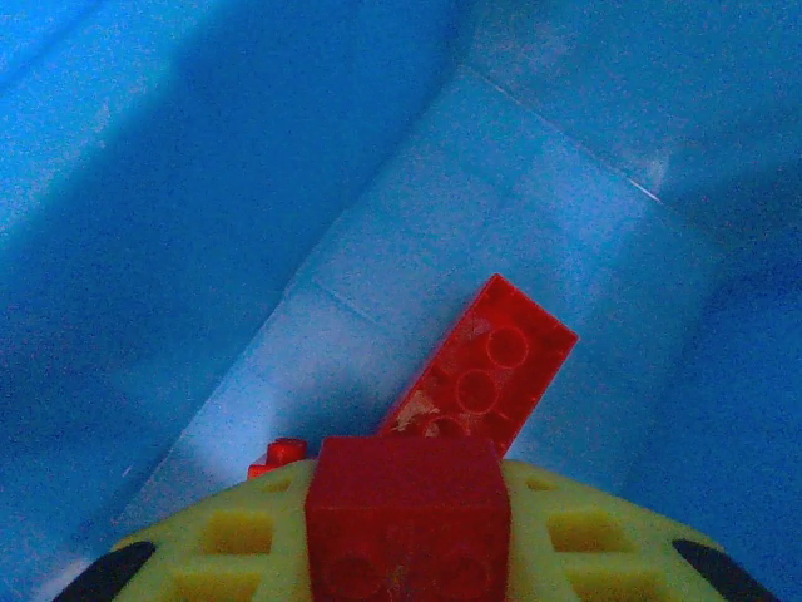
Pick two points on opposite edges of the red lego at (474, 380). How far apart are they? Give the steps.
Actual size ≈ 3.2 cm
Opposite edges: (437, 352), (526, 420)
Size in pixels = √((526 − 437)² + (420 − 352)²) = 112 px
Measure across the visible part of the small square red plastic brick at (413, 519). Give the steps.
Actual size ≈ 3.0 cm
Opposite edges: (306, 519), (509, 519)
Size in pixels = 509 − 306 = 203 px
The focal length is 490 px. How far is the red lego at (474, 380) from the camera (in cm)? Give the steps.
Depth = focal length × actual size / size in pixels = 490 × 3.2 / 112 = 14.0 cm
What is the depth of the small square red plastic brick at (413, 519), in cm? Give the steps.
Depth = focal length × actual size / size in pixels = 490 × 3.0 / 203 = 7.2 cm
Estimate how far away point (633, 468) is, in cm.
16.1
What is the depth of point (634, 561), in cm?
5.8
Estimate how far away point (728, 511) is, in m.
0.118
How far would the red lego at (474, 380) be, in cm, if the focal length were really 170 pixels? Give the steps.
Depth = focal length × actual size / size in pixels = 170 × 3.2 / 112 = 4.9 cm
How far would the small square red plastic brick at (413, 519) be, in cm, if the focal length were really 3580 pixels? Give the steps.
Depth = focal length × actual size / size in pixels = 3580 × 3.0 / 203 = 52.9 cm
